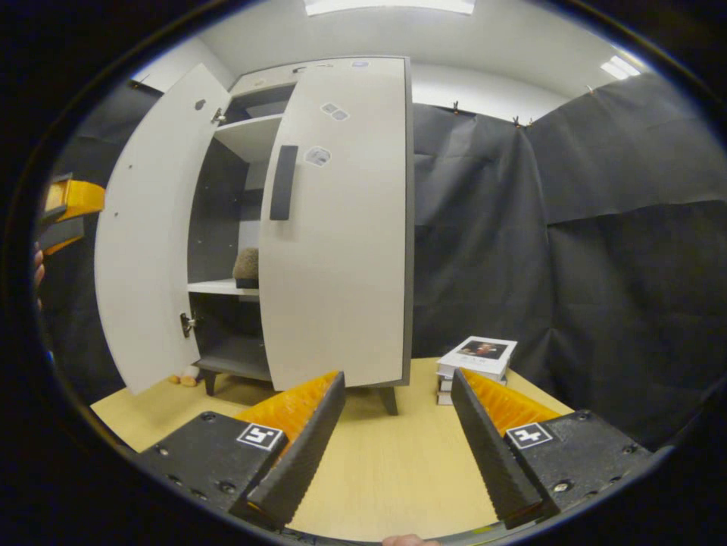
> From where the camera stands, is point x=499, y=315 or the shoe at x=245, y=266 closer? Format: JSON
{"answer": "shoe at x=245, y=266"}
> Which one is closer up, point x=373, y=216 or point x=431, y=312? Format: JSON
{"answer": "point x=373, y=216"}
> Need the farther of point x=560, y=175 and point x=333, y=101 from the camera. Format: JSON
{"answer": "point x=560, y=175"}
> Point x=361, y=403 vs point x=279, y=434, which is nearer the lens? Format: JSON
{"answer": "point x=279, y=434"}
